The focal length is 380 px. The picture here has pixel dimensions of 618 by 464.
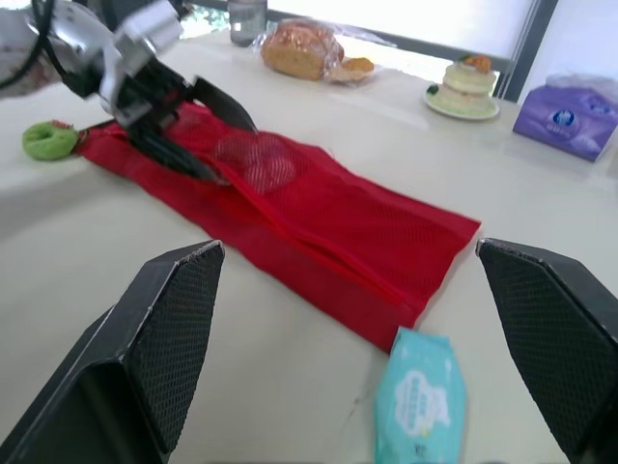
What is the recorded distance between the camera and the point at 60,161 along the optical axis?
0.422m

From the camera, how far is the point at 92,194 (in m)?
0.382

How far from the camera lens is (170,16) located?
28.6 cm

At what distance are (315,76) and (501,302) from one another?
61.4 cm

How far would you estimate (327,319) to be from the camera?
281 millimetres

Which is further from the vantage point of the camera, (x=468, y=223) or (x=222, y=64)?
(x=222, y=64)

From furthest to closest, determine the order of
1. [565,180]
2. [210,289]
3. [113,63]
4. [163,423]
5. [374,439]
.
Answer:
[565,180], [113,63], [374,439], [210,289], [163,423]

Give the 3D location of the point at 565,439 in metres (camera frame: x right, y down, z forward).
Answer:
(0.046, 0.037, 0.068)

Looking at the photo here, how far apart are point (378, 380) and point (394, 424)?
0.041 m

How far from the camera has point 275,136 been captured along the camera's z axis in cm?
43.6

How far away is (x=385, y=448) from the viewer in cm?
20.3

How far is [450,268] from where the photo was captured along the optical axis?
323 millimetres

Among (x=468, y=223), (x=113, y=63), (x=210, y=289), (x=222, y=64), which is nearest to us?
(x=210, y=289)

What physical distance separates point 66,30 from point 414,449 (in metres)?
0.395

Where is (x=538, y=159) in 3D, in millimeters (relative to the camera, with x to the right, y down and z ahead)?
(297, -96, 487)

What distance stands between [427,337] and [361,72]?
0.501 meters

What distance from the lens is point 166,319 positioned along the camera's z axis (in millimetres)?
68

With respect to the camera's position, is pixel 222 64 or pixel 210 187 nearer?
pixel 210 187

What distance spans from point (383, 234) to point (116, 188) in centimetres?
27.9

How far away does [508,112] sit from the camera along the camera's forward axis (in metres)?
0.600

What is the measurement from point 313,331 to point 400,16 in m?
0.777

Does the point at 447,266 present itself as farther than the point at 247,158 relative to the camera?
No

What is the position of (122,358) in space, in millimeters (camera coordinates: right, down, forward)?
(-28, 19, 56)
